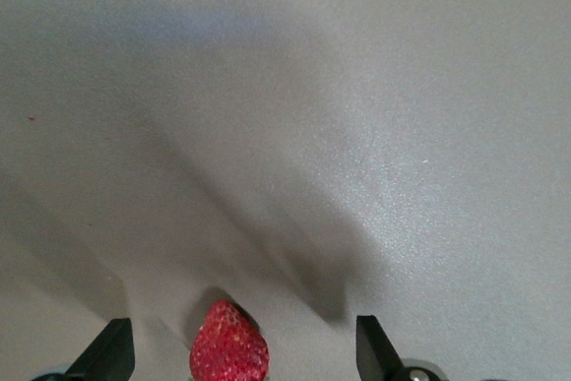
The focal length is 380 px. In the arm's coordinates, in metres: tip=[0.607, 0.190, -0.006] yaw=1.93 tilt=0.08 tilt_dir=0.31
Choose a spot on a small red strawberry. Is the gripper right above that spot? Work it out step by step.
Small red strawberry: at (230, 350)
Going straight down, the gripper lands at: (246, 333)
Gap right in the image: about -0.004 m
Gap up in the image: about 0.006 m (measured parallel to the ground, though from here the point appears below the landing spot)
Image right, in the arm's axes = (cos(yaw), sin(yaw)) = (cos(1.93), sin(1.93)) = (-0.352, 0.936)
Image up, in the arm's axes = (-sin(yaw), cos(yaw)) = (-0.936, -0.352)
Move = gap right * image right + gap up * image up = -0.004 * (-0.352, 0.936) + 0.006 * (-0.936, -0.352) = (-0.004, -0.006) m
New position = tip + move = (0.607, 0.190) + (-0.004, -0.006) = (0.603, 0.184) m
Distance to move = sqrt((-0.004)^2 + (-0.006)^2) = 0.007 m
Lined up (within 0.02 m)? 0.007 < 0.02, so yes
